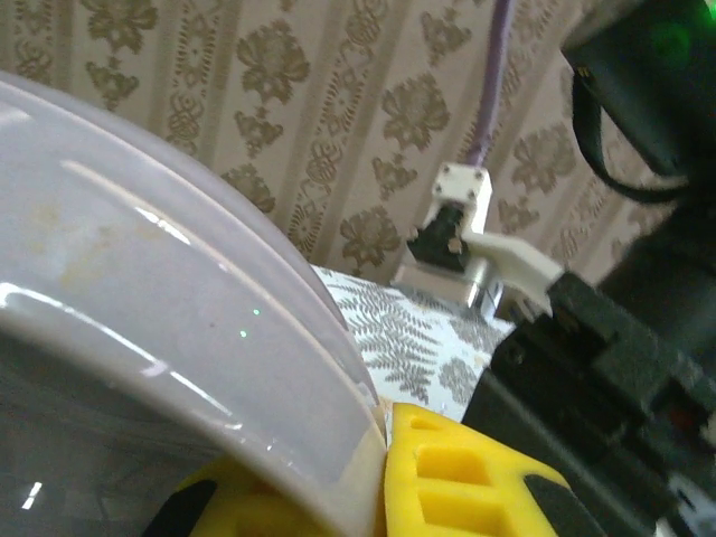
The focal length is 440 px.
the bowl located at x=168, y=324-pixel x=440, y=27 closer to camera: bowl located at x=168, y=324
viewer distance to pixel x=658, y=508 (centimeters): 10.6
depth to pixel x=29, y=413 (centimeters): 11.3
